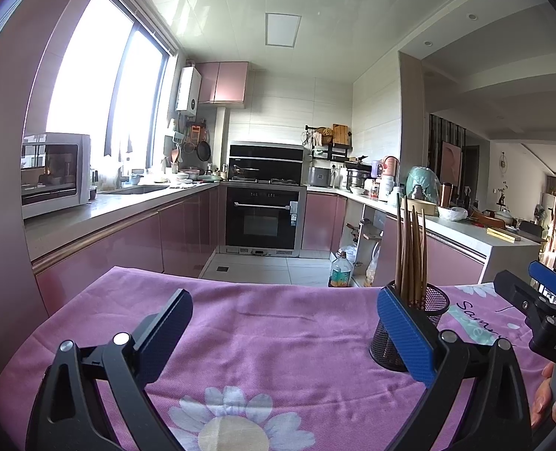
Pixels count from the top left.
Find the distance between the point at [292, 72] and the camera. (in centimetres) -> 243.4
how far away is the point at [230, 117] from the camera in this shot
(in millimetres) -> 2567
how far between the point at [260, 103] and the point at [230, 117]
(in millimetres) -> 406
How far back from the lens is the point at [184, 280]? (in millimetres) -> 385
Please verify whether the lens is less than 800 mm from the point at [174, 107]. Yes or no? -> No
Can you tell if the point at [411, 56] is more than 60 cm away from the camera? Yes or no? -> Yes
